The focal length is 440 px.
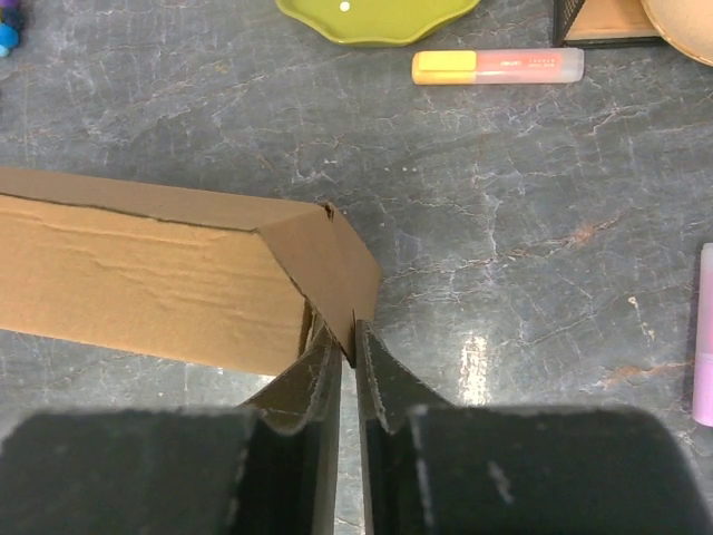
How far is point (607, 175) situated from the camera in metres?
0.30

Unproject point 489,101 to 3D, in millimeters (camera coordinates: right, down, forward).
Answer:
(100, -123, 320)

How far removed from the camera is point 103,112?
0.37 meters

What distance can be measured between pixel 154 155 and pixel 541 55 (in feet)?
1.02

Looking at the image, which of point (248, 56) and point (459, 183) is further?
point (248, 56)

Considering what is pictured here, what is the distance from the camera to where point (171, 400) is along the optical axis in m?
0.35

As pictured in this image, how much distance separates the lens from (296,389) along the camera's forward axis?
8.8cm

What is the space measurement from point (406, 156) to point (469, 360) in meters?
0.16

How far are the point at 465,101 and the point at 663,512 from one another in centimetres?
33.1

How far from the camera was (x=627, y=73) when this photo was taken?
305 millimetres

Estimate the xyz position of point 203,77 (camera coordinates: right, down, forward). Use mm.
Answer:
(-125, -158, 358)

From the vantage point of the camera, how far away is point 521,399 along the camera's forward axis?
1.011 feet

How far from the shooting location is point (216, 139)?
1.161 feet

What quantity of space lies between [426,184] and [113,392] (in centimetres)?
30.7

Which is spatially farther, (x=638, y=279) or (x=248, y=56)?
(x=248, y=56)

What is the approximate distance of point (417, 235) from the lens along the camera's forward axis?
0.33m

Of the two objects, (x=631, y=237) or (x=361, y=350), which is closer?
(x=361, y=350)

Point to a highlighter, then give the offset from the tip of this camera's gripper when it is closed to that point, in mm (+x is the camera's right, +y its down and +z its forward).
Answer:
(497, 65), offset (103, -164, 156)
